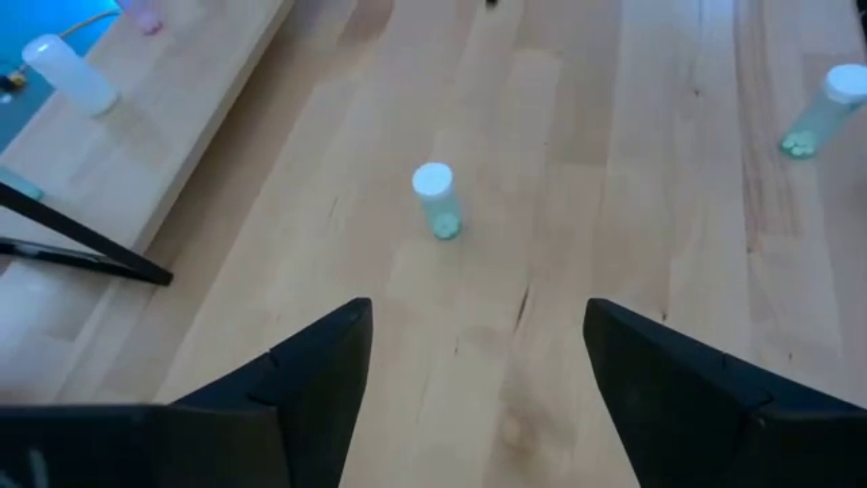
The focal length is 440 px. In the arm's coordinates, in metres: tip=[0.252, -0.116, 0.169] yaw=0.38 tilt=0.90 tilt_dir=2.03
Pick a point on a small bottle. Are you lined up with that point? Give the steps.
Small bottle: at (431, 178)
Where the gripper would land if lowered straight down: (486, 436)
Error right in the picture ≈ -0.026 m
Error up in the picture ≈ 0.146 m
Picture right, in the arm's axes = (cos(yaw), sin(yaw)) = (cos(0.38), sin(0.38)) = (0.929, 0.371)
Picture up, in the arm's axes = (-sin(yaw), cos(yaw)) = (-0.371, 0.929)
Move = error right × picture right + error up × picture up = -0.026 × (0.929, 0.371) + 0.146 × (-0.371, 0.929) = (-0.078, 0.126) m
Target = tip + move = (0.252, -0.116) + (-0.078, 0.126) = (0.174, 0.010) m
Distance to move = √((-0.078)² + 0.126²) = 0.148 m
Lined up (within 0.02 m)? 0.148 ≥ 0.02, so no
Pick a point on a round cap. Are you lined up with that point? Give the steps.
Round cap: at (847, 75)
Where the gripper would land if lowered straight down: (486, 436)
Error right in the picture ≈ 0.235 m
Error up in the picture ≈ 0.189 m
Picture right, in the arm's axes = (cos(yaw), sin(yaw)) = (cos(0.38), sin(0.38)) = (0.929, 0.371)
Picture up, in the arm's axes = (-sin(yaw), cos(yaw)) = (-0.371, 0.929)
Move = error right × picture right + error up × picture up = 0.235 × (0.929, 0.371) + 0.189 × (-0.371, 0.929) = (0.148, 0.263) m
Target = tip + move = (0.252, -0.116) + (0.148, 0.263) = (0.400, 0.147) m
Distance to move = √(0.148² + 0.263²) = 0.302 m
Lined up (within 0.02 m)? 0.302 ≥ 0.02, so no
